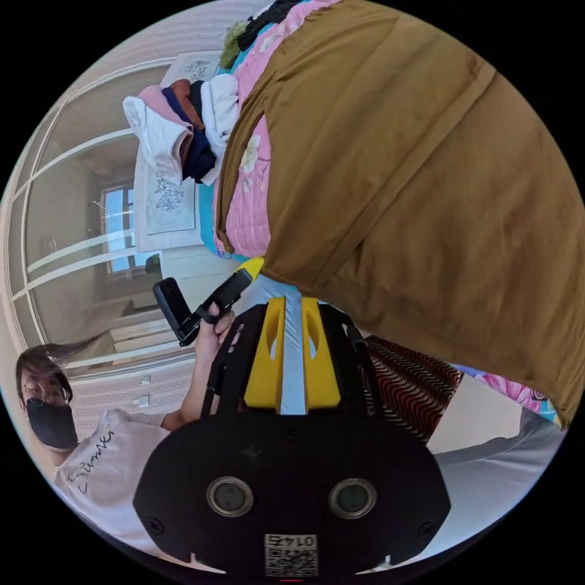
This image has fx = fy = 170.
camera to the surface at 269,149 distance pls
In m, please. ~0.195m
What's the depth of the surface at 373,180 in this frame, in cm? ~8.9cm
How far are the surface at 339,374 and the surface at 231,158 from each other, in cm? ~46.0cm
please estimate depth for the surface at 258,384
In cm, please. ~6.5cm
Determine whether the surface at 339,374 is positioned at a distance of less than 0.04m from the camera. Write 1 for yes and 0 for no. 0
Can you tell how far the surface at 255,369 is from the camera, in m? ~0.071m
